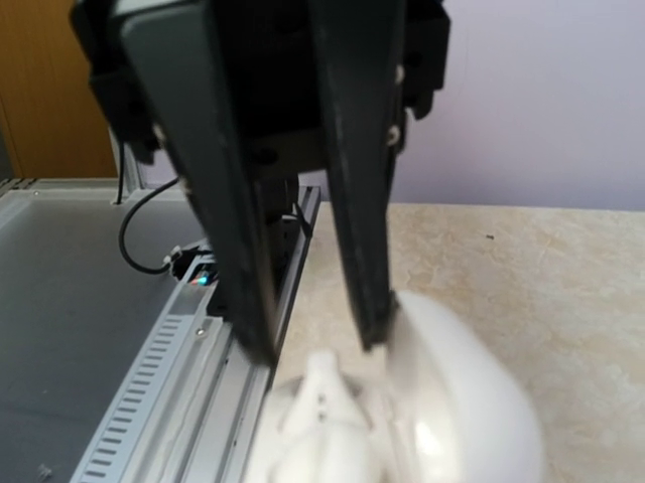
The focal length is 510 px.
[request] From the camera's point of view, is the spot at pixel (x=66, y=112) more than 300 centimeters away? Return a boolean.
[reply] False
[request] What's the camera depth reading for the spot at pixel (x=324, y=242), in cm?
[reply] 63.2
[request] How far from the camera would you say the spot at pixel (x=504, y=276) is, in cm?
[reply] 55.3
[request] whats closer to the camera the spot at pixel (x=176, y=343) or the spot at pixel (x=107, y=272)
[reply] spot at pixel (x=176, y=343)
